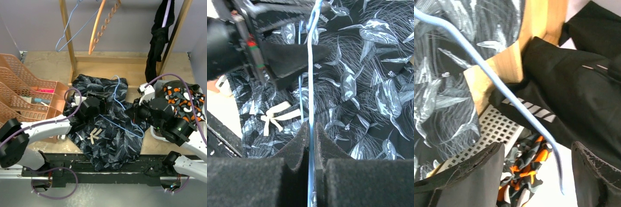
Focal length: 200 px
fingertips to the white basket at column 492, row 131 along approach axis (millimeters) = 158
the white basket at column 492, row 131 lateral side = left
